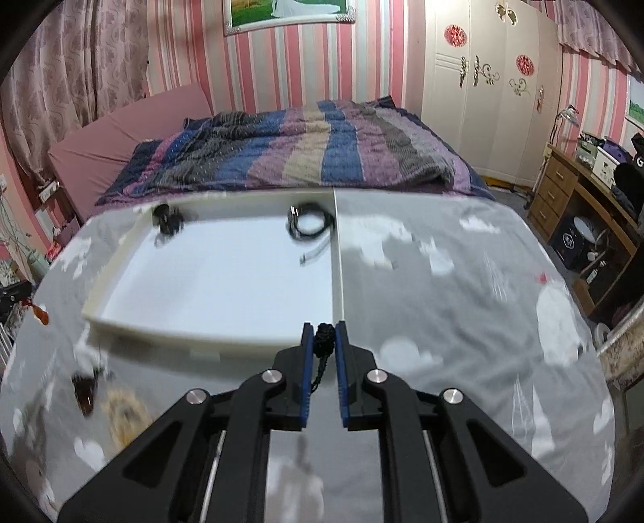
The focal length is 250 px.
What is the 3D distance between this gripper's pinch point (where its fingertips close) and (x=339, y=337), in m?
0.027

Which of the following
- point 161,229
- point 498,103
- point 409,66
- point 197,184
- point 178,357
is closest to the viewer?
point 178,357

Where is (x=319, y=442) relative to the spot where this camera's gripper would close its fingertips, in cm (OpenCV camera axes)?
(-0.3, 10.6, 3.1)

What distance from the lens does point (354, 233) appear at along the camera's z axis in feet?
1.088

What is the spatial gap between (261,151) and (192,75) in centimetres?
208.9

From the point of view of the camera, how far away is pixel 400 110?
194.6cm

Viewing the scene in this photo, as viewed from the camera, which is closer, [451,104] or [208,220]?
[208,220]

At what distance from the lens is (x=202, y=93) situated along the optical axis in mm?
2083

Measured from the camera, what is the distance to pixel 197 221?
0.369m

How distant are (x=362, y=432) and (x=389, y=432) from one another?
0.492ft

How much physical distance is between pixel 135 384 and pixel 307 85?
110.02 inches

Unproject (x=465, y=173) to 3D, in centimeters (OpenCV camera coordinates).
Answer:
(64.5, -40.8, 92.3)

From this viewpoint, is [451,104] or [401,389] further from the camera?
[451,104]

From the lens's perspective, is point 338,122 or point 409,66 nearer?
point 338,122

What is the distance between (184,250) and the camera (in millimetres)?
322

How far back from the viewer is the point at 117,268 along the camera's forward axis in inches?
10.97

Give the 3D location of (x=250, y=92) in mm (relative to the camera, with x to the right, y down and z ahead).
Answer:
(-795, -1899, 2167)

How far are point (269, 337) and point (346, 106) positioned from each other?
2280 mm

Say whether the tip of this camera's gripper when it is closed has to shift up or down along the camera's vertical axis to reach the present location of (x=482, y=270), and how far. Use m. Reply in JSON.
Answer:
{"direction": "up", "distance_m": 0.028}

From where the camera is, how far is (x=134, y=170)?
1166 mm

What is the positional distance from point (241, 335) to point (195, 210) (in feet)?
0.799

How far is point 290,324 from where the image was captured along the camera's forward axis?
24.0 cm

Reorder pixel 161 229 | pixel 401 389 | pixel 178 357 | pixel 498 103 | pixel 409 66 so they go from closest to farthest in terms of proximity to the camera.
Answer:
pixel 401 389
pixel 178 357
pixel 161 229
pixel 498 103
pixel 409 66

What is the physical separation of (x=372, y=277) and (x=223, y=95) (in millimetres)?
2949

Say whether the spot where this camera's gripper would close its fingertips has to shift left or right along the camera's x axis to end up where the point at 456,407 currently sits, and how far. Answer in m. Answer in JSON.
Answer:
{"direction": "right", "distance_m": 0.037}

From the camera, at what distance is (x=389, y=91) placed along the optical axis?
2.094 metres

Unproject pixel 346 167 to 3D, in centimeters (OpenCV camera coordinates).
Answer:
(9.9, -39.4, 94.8)
